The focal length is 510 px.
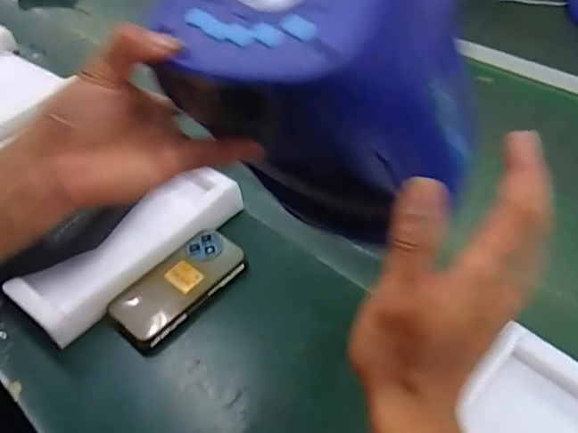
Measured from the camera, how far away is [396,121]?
1.026 ft

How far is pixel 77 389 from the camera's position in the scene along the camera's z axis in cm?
52.6

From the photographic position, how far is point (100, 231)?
0.643m

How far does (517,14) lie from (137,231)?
0.965m

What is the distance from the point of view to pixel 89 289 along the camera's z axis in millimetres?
571

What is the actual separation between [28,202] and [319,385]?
0.340 m

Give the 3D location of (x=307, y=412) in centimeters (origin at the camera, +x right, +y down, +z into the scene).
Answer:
(1.8, 19.5, 50.4)

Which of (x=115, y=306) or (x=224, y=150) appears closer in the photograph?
(x=224, y=150)

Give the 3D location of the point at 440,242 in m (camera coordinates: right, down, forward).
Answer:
(0.067, 0.012, 0.226)

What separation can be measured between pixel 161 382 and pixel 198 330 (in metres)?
0.069

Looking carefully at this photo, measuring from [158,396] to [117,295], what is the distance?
0.131m

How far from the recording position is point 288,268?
623 millimetres

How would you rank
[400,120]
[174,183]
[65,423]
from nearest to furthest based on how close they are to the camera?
[400,120], [65,423], [174,183]

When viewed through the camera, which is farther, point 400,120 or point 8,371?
point 8,371

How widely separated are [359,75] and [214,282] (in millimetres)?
393

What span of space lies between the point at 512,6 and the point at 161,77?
1075mm

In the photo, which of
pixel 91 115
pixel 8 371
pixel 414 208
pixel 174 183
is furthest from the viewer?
pixel 174 183

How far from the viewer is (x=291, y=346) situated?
1.795ft

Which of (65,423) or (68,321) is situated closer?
(65,423)

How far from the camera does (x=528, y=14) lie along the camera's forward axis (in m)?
1.112

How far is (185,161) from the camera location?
32.5cm

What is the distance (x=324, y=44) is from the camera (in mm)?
249

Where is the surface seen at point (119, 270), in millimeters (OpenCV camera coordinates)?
(-199, 63, 596)
